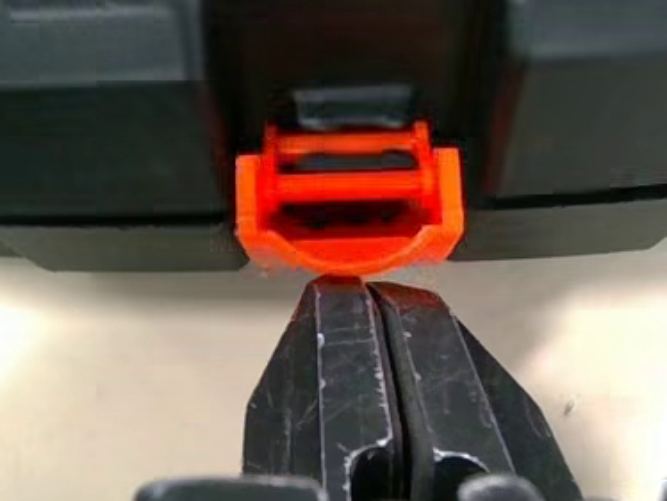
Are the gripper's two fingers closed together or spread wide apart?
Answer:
Closed together
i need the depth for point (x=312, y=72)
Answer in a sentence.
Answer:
It's roughly 89 millimetres from the lens.
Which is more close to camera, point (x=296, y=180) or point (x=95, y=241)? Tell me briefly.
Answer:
Should be point (x=296, y=180).
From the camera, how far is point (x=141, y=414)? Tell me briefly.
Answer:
126 millimetres from the camera.
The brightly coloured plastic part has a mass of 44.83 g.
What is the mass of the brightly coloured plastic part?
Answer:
Its mass is 44.83 g.
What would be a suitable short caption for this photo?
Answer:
Gripper fingertips at a bright clip
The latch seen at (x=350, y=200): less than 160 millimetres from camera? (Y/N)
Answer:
Y
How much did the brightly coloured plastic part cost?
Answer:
The photo doesn't show what the plastic part cost, so I can't tell.
